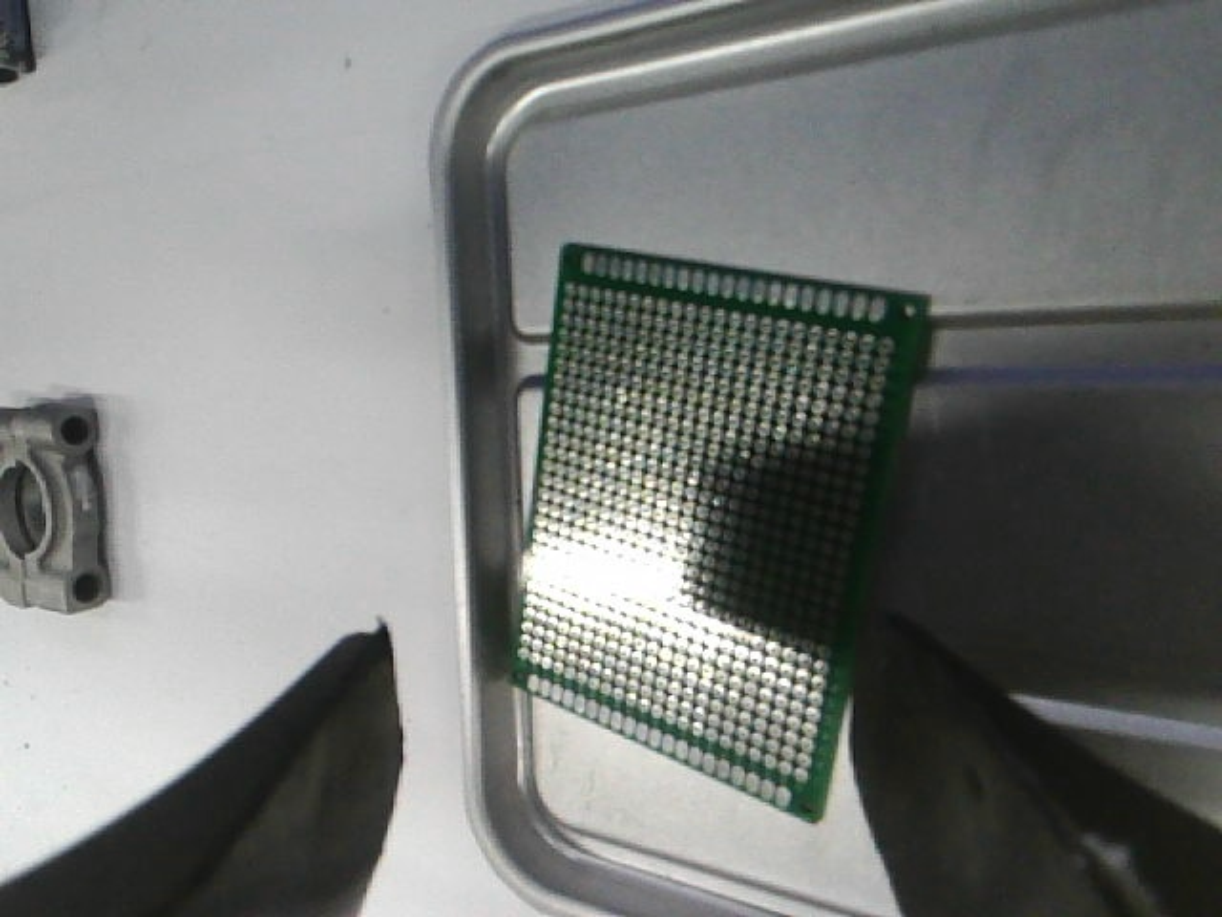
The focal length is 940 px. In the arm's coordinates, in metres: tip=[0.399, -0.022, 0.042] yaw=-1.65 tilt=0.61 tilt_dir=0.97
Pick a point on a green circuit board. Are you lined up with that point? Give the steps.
Green circuit board: at (728, 402)
Spot straight below the gripper: (742, 627)
Offset right in the picture: about -0.001 m
Offset up in the picture: about 0.035 m
Picture right, in the arm's axes = (cos(yaw), sin(yaw)) = (cos(-1.65), sin(-1.65)) = (-0.079, -0.997)
Picture up, in the arm's axes = (-sin(yaw), cos(yaw)) = (0.997, -0.079)
Move = offset right * picture right + offset up * picture up = -0.001 * (-0.079, -0.997) + 0.035 * (0.997, -0.079) = (0.035, -0.002) m
Goal = tip + move = (0.399, -0.022) + (0.035, -0.002) = (0.434, -0.024) m
Distance to move = sqrt(0.035^2 + (-0.002)^2) = 0.035 m
Lined up (within 0.02 m)? 0.035 >= 0.02, so no
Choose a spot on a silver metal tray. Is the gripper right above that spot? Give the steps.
Silver metal tray: at (1012, 161)
Spot straight below the gripper: (742, 627)
Offset right in the picture: about 0.039 m
Offset up in the picture: about 0.065 m
Picture right, in the arm's axes = (cos(yaw), sin(yaw)) = (cos(-1.65), sin(-1.65)) = (-0.079, -0.997)
Picture up, in the arm's axes = (-sin(yaw), cos(yaw)) = (0.997, -0.079)
Move = offset right * picture right + offset up * picture up = 0.039 * (-0.079, -0.997) + 0.065 * (0.997, -0.079) = (0.062, -0.044) m
Goal = tip + move = (0.399, -0.022) + (0.062, -0.044) = (0.461, -0.066) m
Distance to move = sqrt(0.062^2 + (-0.044)^2) = 0.076 m
Lined up (within 0.02 m)? 0.076 >= 0.02, so no
